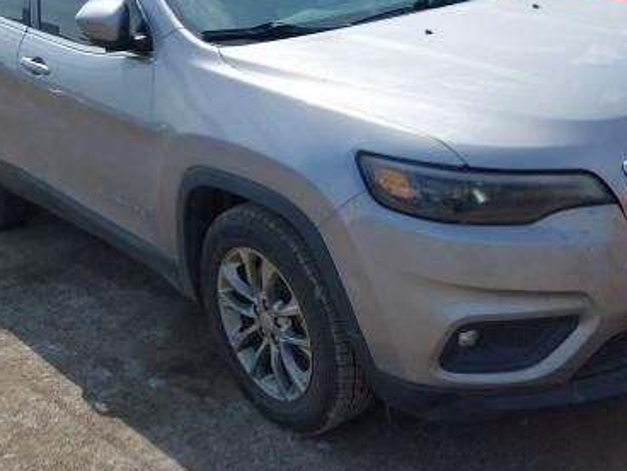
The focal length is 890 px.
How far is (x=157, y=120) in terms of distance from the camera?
325cm

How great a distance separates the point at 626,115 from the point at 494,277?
620 millimetres

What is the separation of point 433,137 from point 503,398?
766 mm

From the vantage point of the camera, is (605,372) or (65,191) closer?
(605,372)

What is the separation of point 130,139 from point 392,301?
1.42 m

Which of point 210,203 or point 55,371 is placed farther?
point 55,371

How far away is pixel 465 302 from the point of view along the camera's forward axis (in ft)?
8.06

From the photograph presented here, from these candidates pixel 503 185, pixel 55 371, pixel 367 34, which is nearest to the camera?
pixel 503 185

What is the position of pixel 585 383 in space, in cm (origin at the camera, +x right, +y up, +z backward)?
(77, -42, -257)

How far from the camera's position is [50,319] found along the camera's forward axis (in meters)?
4.28

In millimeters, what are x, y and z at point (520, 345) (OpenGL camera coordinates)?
(584, -308, -2534)

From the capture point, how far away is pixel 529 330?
2.52m

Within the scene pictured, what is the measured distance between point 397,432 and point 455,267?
3.16ft

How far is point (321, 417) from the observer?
299cm

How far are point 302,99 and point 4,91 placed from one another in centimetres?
222

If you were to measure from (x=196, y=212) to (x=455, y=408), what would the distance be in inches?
48.0

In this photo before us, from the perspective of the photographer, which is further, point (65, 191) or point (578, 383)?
point (65, 191)

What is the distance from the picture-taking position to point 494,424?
125 inches

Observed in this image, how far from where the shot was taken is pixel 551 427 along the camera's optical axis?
10.2 feet

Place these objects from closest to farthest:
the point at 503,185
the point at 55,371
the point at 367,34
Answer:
the point at 503,185
the point at 367,34
the point at 55,371

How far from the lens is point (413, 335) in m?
2.54

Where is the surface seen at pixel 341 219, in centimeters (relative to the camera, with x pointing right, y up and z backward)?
(8, 5, -256)

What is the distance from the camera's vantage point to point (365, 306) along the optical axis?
260 centimetres
